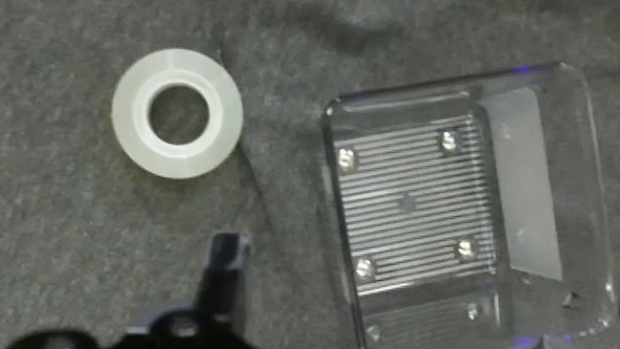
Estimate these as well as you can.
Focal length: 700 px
**Does the width of the tape roll at pixel (174, 67) exceed 0.08 metres? Answer yes or no.**
no

